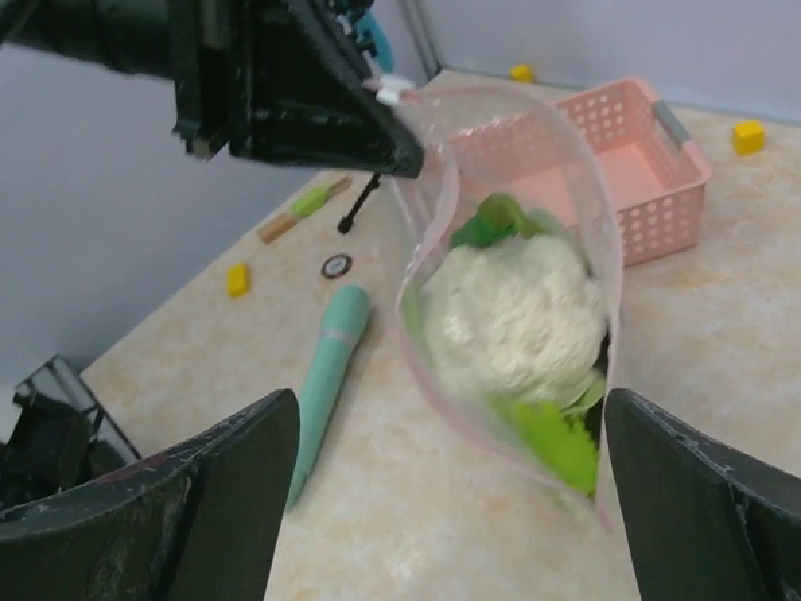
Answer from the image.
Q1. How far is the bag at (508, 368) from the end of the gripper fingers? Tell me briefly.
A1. Straight-line range from the fingertips to the bag: 0.134 metres.

